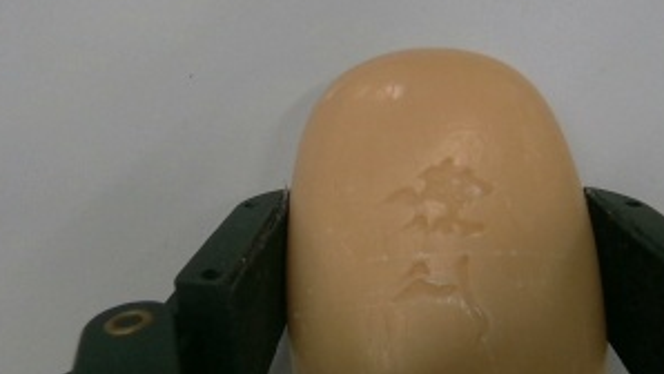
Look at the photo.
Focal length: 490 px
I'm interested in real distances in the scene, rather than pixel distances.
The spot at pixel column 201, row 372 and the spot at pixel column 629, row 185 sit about 9.8 cm from each other.
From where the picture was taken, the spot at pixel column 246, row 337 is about 7.2 cm away.
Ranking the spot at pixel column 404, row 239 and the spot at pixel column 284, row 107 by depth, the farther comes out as the spot at pixel column 284, row 107.
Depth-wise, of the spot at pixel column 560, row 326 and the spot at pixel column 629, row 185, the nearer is the spot at pixel column 560, row 326.
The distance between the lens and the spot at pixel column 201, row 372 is 7.0 cm.
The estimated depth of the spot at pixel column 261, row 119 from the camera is 12.2 cm.
